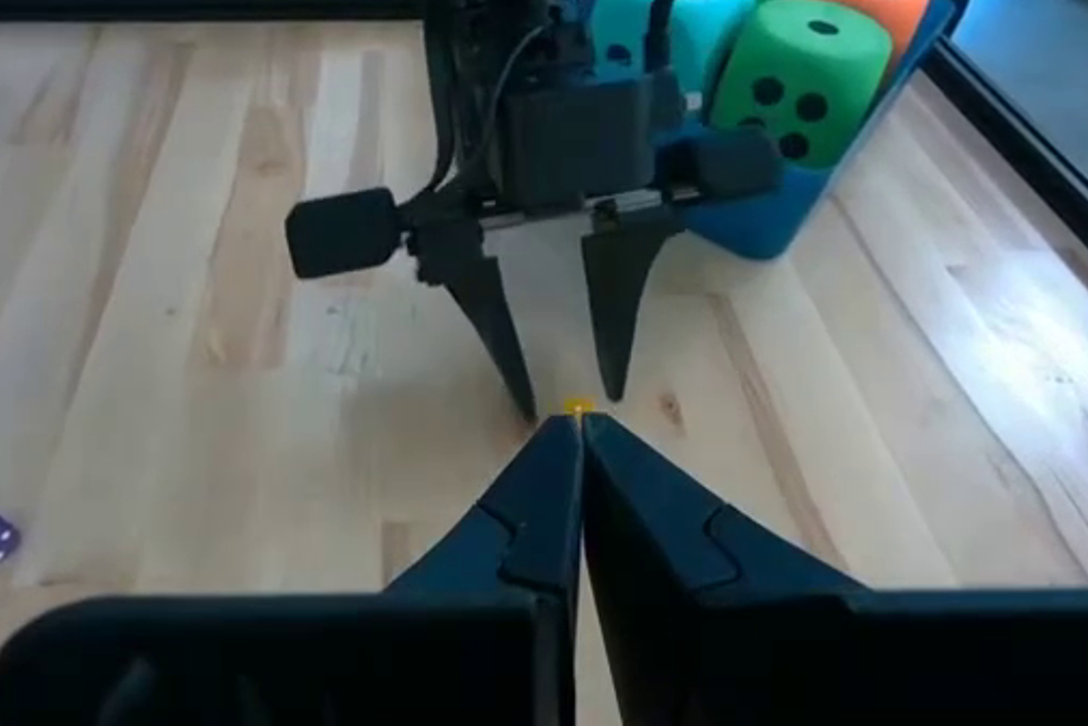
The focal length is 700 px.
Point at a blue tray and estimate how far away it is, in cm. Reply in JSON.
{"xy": [752, 227], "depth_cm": 36.5}
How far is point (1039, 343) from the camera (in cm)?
35.2
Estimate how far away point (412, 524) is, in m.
0.27
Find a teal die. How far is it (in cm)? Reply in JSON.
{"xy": [714, 3], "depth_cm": 39.4}
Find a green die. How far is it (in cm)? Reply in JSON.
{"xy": [811, 54], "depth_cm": 36.8}
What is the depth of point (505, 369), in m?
0.28
